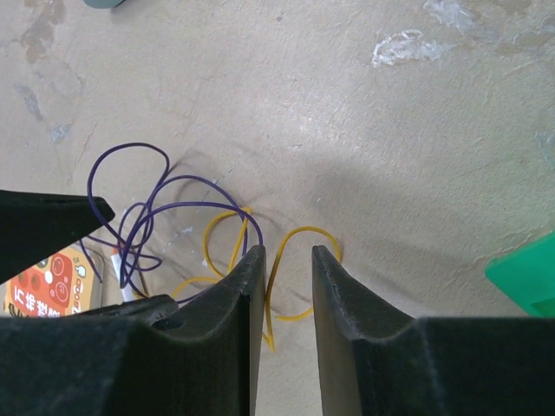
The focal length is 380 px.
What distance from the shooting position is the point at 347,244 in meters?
0.180

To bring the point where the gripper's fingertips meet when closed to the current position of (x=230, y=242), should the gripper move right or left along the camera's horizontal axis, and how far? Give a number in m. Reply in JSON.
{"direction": "left", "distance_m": 0.031}

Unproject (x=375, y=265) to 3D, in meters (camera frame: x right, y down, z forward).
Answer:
(0.046, 0.027, 0.175)

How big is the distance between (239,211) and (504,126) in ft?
0.426

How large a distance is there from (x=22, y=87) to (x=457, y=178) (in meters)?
0.315

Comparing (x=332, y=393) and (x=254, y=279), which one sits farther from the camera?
(x=254, y=279)

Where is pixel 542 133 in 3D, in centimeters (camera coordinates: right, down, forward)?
(10.0, -2.8, 13.7)

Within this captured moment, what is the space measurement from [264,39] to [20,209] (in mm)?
136

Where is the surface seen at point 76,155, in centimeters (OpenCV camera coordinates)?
(-14.3, -3.7, 27.3)

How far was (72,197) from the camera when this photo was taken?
181 millimetres

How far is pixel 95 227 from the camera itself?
0.193 m

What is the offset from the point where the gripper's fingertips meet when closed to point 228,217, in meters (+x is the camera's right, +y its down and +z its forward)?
(-0.032, -0.013, 0.064)

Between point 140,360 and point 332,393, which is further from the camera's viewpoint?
point 332,393

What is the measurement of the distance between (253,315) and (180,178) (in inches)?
5.25

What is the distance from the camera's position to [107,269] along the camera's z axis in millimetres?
268

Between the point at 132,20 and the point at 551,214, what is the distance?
24.4 centimetres

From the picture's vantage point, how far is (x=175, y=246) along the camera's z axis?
0.235m

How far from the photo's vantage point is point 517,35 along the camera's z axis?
13.8cm

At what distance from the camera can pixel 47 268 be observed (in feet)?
0.944

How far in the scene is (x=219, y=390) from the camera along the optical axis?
2.45 inches

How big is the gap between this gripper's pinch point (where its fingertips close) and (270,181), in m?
0.058

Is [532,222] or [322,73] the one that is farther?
[322,73]

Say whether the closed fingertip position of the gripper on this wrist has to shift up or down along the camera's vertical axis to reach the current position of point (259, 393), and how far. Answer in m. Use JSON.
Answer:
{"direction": "down", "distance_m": 0.090}

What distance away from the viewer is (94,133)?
0.856ft

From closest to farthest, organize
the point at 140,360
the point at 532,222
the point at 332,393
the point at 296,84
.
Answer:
the point at 140,360, the point at 332,393, the point at 532,222, the point at 296,84

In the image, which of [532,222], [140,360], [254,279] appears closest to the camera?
[140,360]

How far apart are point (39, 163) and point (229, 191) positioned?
0.589ft
